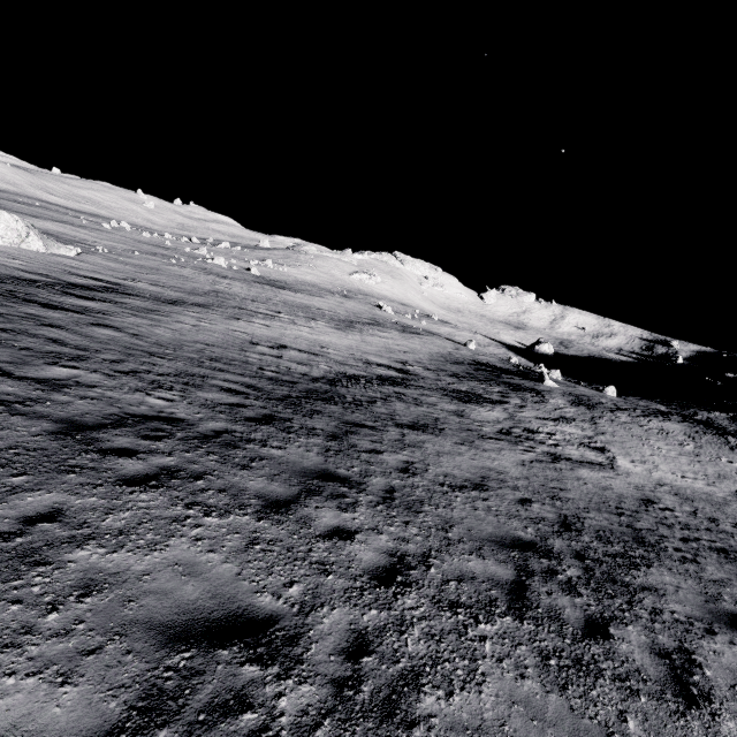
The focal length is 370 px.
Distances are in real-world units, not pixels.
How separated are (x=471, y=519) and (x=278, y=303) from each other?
3237 centimetres

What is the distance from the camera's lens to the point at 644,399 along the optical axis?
131 ft

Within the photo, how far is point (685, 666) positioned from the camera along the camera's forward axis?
17.5 feet

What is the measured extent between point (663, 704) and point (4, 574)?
25.1ft

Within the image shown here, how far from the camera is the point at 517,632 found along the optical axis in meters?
5.04

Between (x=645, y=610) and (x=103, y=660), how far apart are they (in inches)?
316

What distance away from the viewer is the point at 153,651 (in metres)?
3.42

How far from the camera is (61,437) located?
21.1ft

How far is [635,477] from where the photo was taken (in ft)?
51.8

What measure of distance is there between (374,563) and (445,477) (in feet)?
15.1

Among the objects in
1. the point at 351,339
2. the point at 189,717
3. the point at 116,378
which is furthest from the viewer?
the point at 351,339

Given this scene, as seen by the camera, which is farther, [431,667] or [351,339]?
[351,339]

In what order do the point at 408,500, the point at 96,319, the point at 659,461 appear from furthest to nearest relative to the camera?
the point at 659,461 → the point at 96,319 → the point at 408,500

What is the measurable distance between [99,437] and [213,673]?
5153 mm

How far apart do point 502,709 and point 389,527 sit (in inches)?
120

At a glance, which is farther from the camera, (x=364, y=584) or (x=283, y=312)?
(x=283, y=312)

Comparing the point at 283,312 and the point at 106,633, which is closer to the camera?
the point at 106,633

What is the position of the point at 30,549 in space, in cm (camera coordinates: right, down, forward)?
(-373, 200, 407)

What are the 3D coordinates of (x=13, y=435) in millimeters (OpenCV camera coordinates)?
(-5822, 1104, 6039)

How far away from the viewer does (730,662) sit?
5.70 meters

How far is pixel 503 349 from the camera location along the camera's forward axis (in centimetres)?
6856

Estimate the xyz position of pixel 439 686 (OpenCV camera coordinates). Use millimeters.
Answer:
(755, 3395, 3930)

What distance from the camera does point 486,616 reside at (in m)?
5.17
